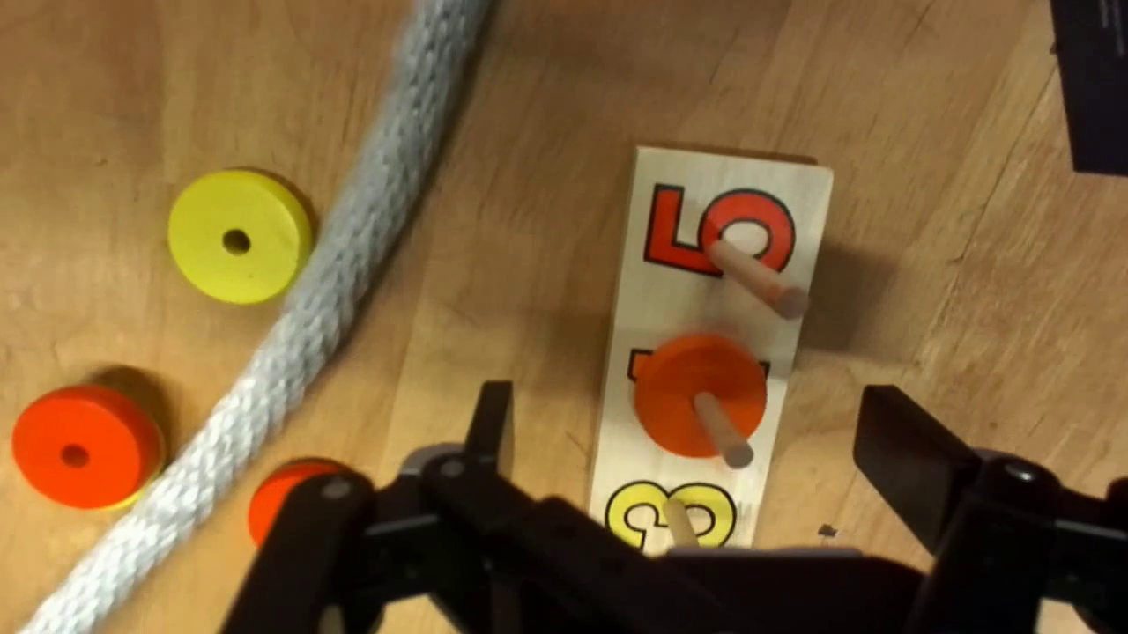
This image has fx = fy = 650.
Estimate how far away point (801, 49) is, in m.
0.175
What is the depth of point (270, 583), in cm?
8.6
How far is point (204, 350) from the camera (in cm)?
19.5
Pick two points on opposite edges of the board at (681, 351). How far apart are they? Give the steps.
True size: about 5.5 cm
Edge pixels: (610, 342), (791, 367)
Apparent size = sqrt((791 - 610)^2 + (367 - 342)^2) = 183 px
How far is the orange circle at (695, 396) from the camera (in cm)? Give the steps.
True size: about 3.6 cm
Edge pixels: (634, 396), (765, 396)
Apparent size = 765 - 634 = 131 px
Distance = focal length * true size / apparent size = 650 * 3.6 / 131 = 17.9 cm
